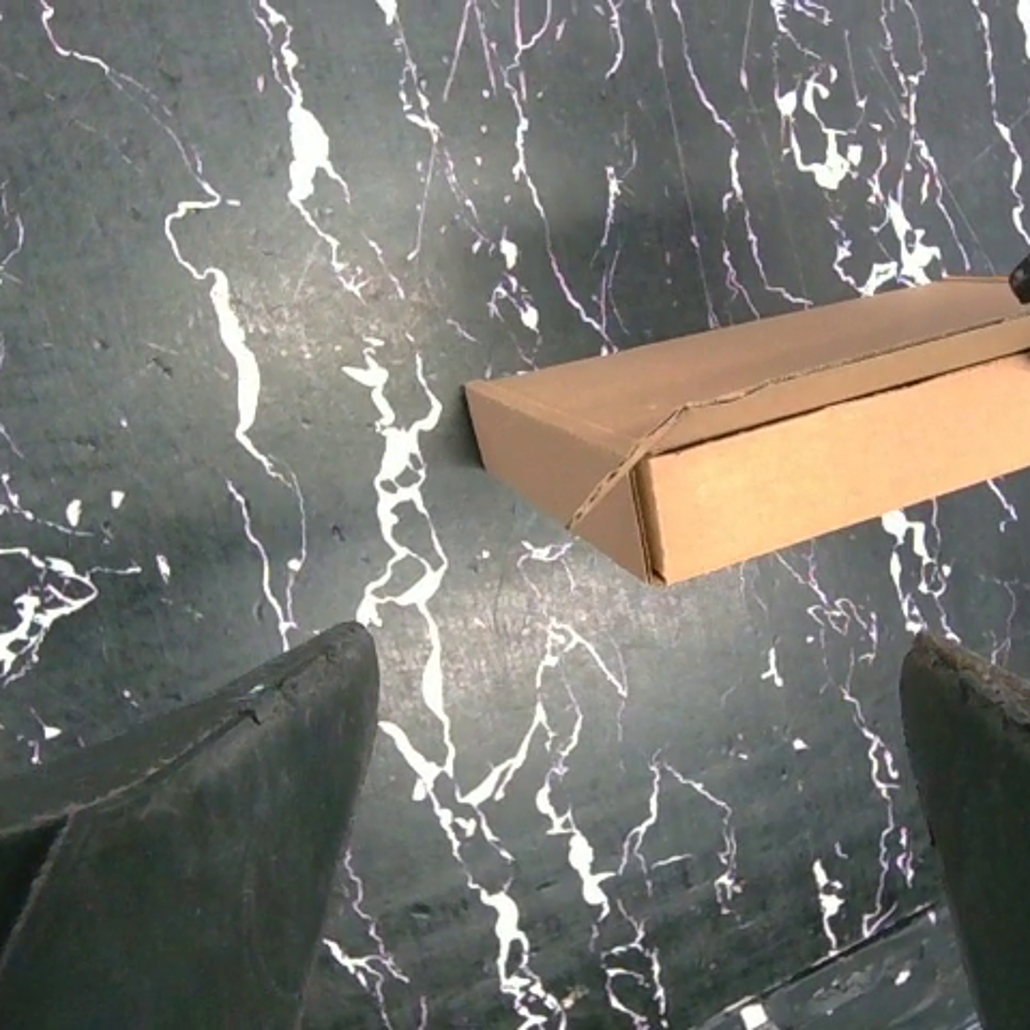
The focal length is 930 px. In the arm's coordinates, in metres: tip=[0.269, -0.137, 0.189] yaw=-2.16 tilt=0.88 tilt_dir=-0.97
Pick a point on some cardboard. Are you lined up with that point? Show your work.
Cardboard: at (715, 445)
Going straight down, the gripper lands at: (425, 537)
Gap right in the image ~ 0.033 m
Gap up in the image ~ 0.030 m
Image right, in the arm's axes = (cos(yaw), sin(yaw)) = (cos(-2.16), sin(-2.16)) = (-0.556, -0.831)
Image up, in the arm's axes = (-sin(yaw), cos(yaw)) = (0.831, -0.556)
Move = gap right * image right + gap up * image up = 0.033 * (-0.556, -0.831) + 0.030 * (0.831, -0.556) = (0.007, -0.044) m
New position = tip + move = (0.269, -0.137) + (0.007, -0.044) = (0.276, -0.181) m
Length of the move = sqrt(0.007**2 + (-0.044)**2) = 0.045 m
Lined up (within 0.02 m)? 0.045 >= 0.02, so no
